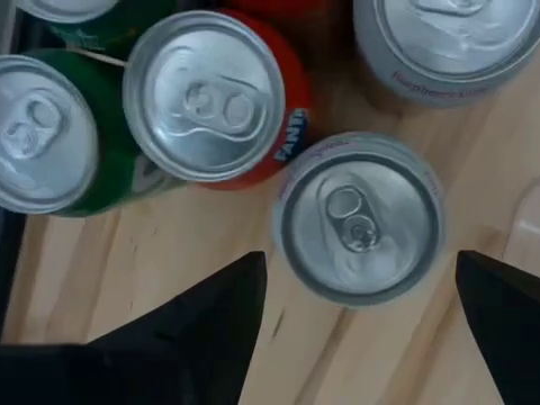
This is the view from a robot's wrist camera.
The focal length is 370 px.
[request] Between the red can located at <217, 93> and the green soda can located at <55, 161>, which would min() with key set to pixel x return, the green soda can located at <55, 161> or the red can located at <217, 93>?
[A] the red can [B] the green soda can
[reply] B
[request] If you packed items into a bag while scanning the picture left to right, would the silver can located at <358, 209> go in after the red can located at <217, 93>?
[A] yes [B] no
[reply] A
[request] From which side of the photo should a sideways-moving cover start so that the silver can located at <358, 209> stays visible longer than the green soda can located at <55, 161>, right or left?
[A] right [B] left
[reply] B
